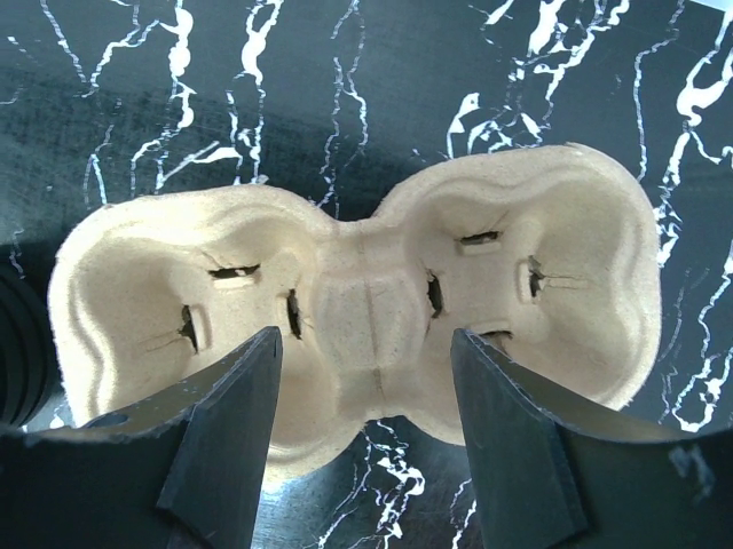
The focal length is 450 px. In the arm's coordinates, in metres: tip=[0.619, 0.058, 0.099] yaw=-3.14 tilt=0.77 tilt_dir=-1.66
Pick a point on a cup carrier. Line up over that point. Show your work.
Cup carrier: at (367, 286)
Where the gripper would land: (365, 337)
Error right in the image ≈ -0.001 m
Error up in the image ≈ 0.019 m
Image right, in the arm's axes = (cos(yaw), sin(yaw)) = (cos(-3.14), sin(-3.14)) = (-1.000, -0.002)
Image up, in the arm's axes = (-sin(yaw), cos(yaw)) = (0.002, -1.000)
Move = error right × image right + error up × image up = -0.001 × (-1.000, -0.002) + 0.019 × (0.002, -1.000) = (0.001, -0.019) m
Goal = tip + move = (0.619, 0.058) + (0.001, -0.019) = (0.620, 0.039) m
Distance to move = √(0.001² + (-0.019)²) = 0.019 m
Lined up before moving (within 0.02 m)? 0.019 < 0.02, so yes
